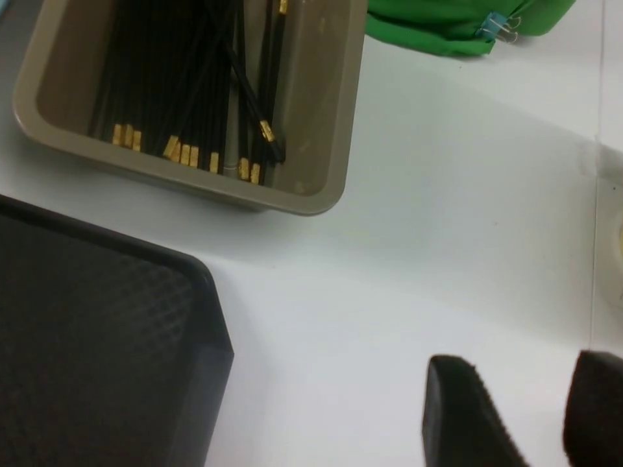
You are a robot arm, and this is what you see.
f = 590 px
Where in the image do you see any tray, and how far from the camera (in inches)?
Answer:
x=12, y=311, 16 inches
